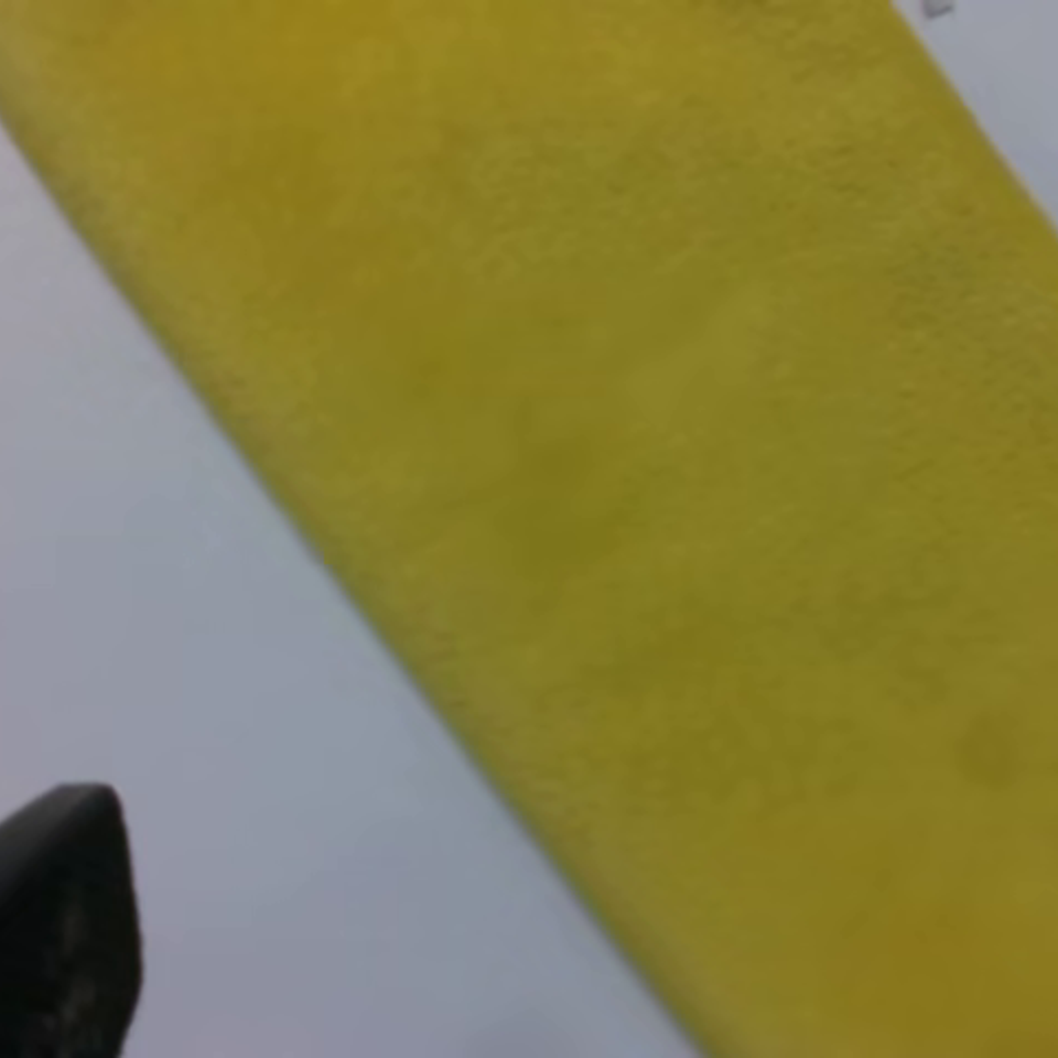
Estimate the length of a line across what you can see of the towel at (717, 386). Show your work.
Actual size: about 14.4 cm
Endpoints: (384, 636), (1007, 170)
Size in the image = sqrt((1007 - 384)^2 + (636 - 170)^2) = 778 px
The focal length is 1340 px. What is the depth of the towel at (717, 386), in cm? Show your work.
Distance from the camera = focal length * actual size / size in the image = 1340 * 14.4 / 778 = 24.8 cm
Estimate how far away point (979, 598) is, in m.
0.248
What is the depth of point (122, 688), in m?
0.248
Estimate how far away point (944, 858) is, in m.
0.246
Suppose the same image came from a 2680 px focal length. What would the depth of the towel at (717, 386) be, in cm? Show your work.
Distance from the camera = focal length * actual size / size in the image = 2680 * 14.4 / 778 = 49.6 cm
